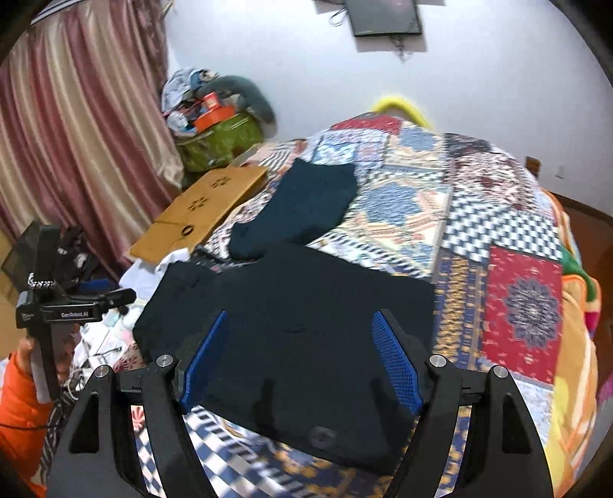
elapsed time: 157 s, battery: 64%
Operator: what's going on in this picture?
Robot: two black gripper fingers with blue pads reach toward dark clothing laid on a patchwork-covered bed, while a hand on the left holds another black device.
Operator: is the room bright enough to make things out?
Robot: yes, it's lit well enough to see most things clearly.
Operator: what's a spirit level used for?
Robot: it's used to check whether a surface is perfectly horizontal or vertical.
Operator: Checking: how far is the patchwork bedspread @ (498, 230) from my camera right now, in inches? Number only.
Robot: 12.0
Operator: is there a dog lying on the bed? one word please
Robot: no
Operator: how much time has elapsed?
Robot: 157 seconds have elapsed.
